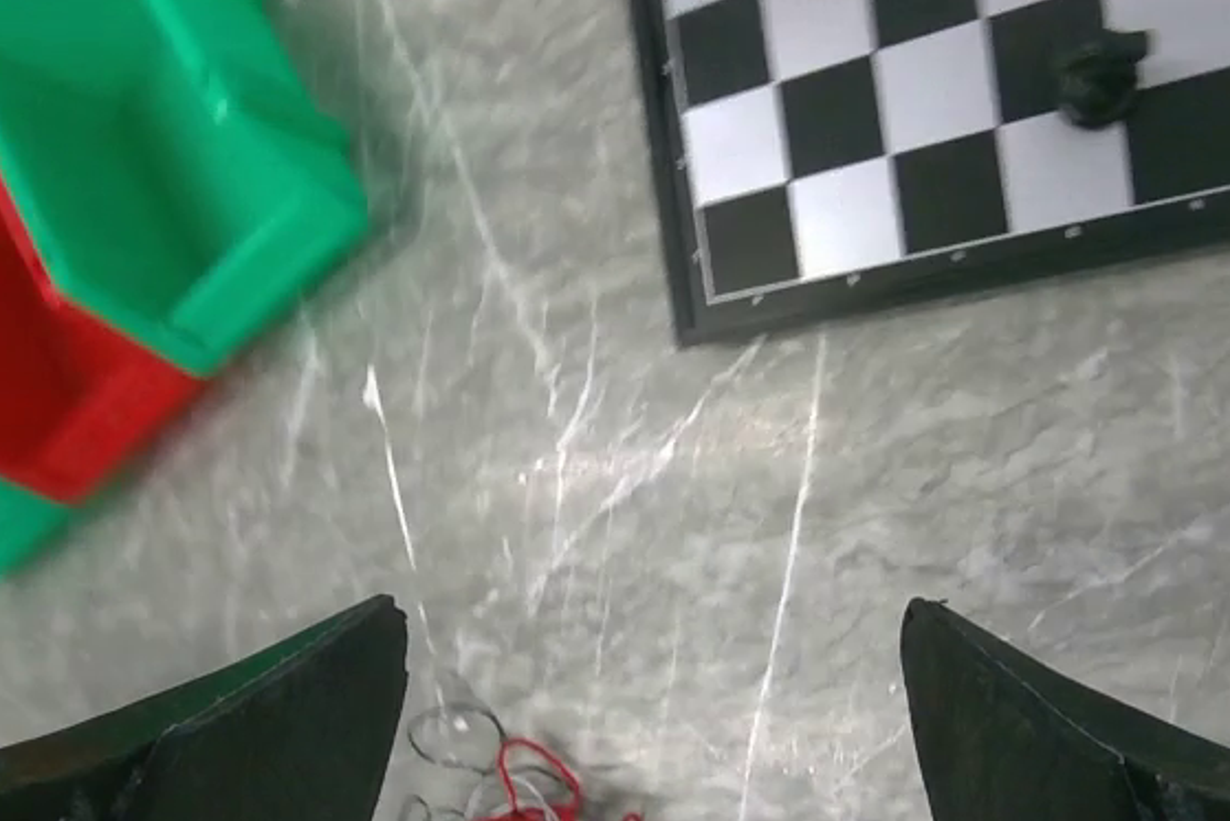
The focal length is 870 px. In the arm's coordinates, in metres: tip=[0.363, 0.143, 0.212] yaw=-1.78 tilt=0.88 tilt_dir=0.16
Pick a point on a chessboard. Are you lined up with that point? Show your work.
Chessboard: pixel (865, 148)
Spot straight below the gripper: (882, 524)
Error right in the image ≈ -0.003 m
Error up in the image ≈ 0.132 m
Image right, in the arm's axes = (cos(yaw), sin(yaw)) = (cos(-1.78), sin(-1.78)) = (-0.208, -0.978)
Image up, in the arm's axes = (-sin(yaw), cos(yaw)) = (0.978, -0.208)
Move = error right × image right + error up × image up = -0.003 × (-0.208, -0.978) + 0.132 × (0.978, -0.208) = (0.130, -0.025) m
Goal = tip + move = (0.363, 0.143) + (0.130, -0.025) = (0.493, 0.118) m
Length of the move = √(0.130² + (-0.025)²) = 0.132 m
Lined up (within 0.02 m)? 0.132 ≥ 0.02, so no
